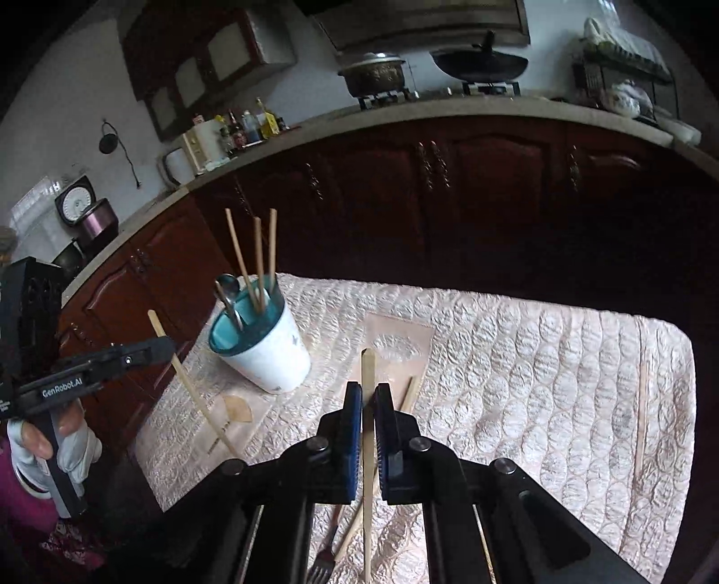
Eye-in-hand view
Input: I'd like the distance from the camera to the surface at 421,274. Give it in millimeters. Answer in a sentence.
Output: The surface at 421,274 is at a depth of 1007 millimeters.
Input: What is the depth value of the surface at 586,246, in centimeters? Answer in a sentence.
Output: The estimated depth of the surface at 586,246 from the camera is 63.2 centimeters.
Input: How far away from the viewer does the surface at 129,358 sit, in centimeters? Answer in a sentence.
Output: Along the camera's viewing axis, the surface at 129,358 is 13.9 centimeters out.
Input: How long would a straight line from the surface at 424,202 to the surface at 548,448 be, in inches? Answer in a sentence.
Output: The Euclidean distance from the surface at 424,202 to the surface at 548,448 measures 29.7 inches.
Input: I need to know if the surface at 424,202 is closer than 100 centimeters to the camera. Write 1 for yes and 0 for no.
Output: 1
